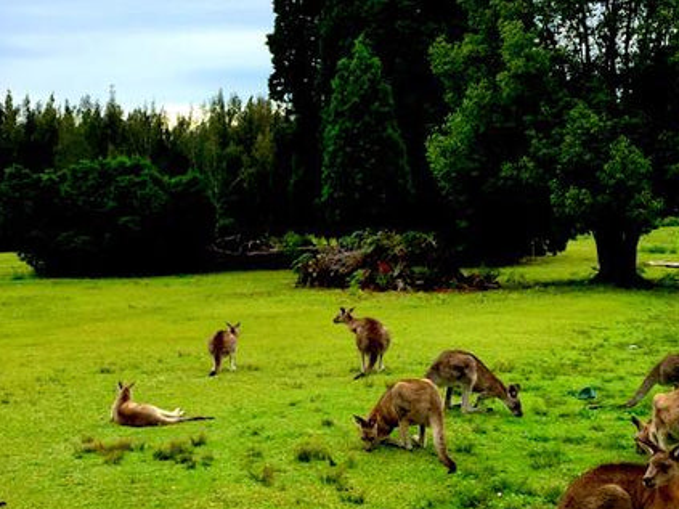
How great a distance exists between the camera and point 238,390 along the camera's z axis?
13.1m

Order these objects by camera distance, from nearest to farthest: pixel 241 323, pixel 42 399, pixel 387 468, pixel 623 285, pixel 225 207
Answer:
pixel 387 468 → pixel 42 399 → pixel 241 323 → pixel 623 285 → pixel 225 207

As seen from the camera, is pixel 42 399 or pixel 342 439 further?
pixel 42 399

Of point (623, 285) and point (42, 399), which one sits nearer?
point (42, 399)

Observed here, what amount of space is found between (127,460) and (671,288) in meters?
22.0

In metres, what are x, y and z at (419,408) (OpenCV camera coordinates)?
(0.80, 1.58, 9.28)

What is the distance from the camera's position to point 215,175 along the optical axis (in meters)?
51.2

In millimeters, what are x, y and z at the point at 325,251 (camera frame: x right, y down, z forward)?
(-581, -72, 32872)

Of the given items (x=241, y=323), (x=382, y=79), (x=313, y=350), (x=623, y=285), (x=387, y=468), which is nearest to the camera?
(x=387, y=468)

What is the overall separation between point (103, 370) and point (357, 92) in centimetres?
2071

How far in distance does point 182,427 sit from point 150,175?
29204mm

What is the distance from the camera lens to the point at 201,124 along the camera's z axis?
57.3m

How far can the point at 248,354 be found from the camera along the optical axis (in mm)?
16677

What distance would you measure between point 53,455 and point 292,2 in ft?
117

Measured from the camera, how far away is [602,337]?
17.9 m

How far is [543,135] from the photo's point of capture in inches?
1071

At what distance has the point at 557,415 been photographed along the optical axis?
11.3 meters

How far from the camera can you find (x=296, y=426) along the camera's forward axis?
10.6 m

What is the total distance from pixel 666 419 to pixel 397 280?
68.8ft

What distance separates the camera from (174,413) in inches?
441

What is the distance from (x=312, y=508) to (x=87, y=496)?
2123 mm

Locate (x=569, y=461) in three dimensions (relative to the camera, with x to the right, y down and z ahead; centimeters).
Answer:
(223, 205, 908)

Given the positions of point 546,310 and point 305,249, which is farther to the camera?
point 305,249
